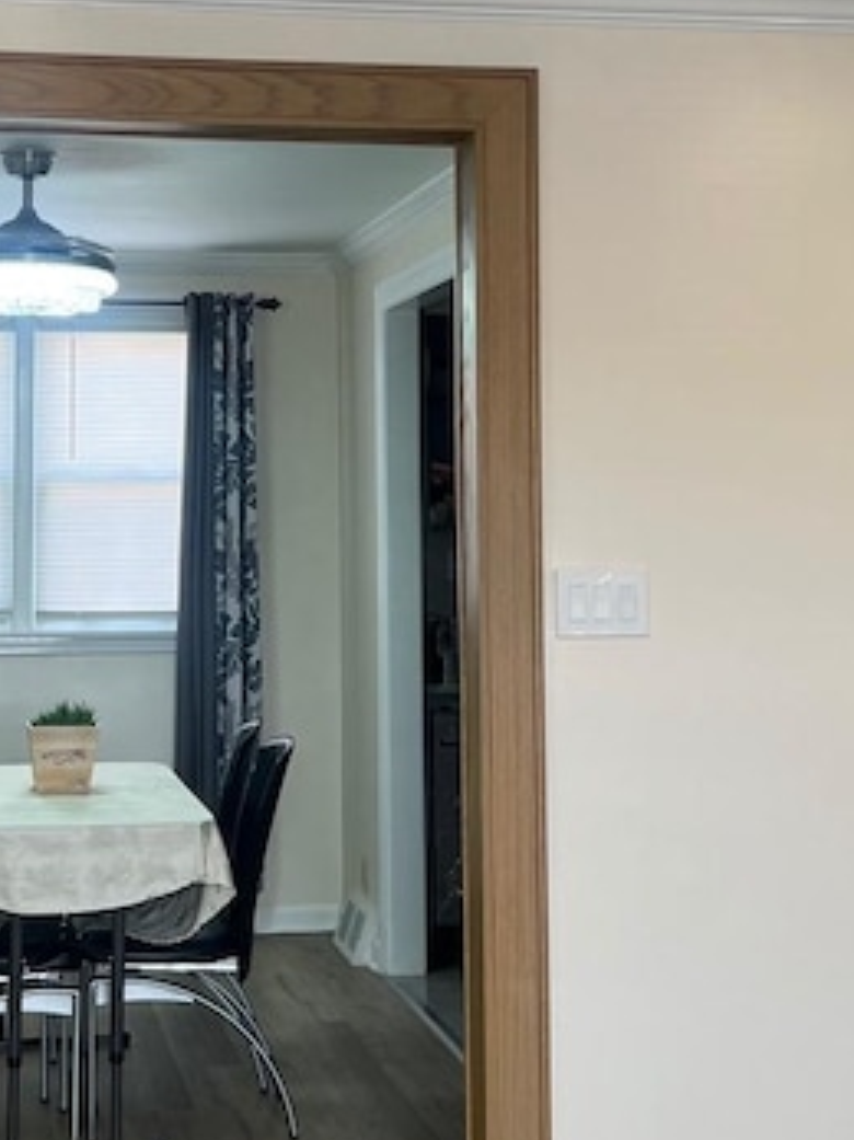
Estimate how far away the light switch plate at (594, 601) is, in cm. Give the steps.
Opposite edges: (552, 605), (649, 605)
Real size ≈ 17.7 cm
Apparent size = 649 - 552 = 97 px
Focal length ≈ 1990 px
Depth = focal length · real size / apparent size = 1990 · 17.7 / 97 = 363.1 cm
